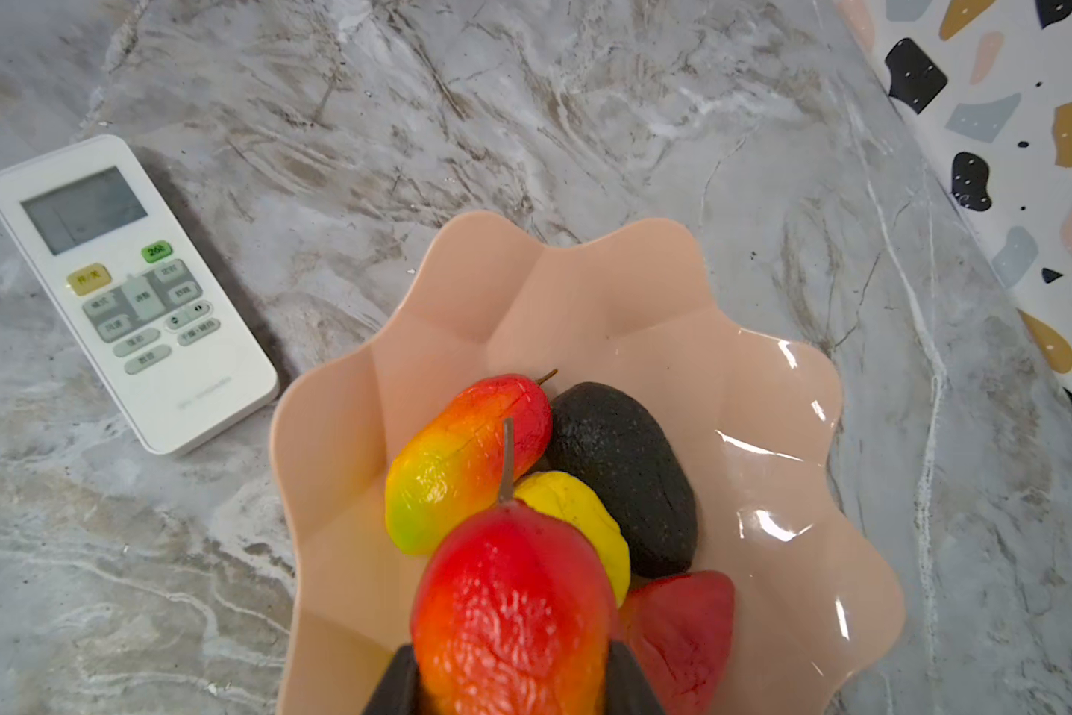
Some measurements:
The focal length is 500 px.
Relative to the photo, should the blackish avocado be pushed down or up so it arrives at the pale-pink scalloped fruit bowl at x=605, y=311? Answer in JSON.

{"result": "up"}

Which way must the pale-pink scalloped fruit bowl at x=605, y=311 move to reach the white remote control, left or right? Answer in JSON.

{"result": "left"}

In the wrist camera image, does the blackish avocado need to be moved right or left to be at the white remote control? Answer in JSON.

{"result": "left"}

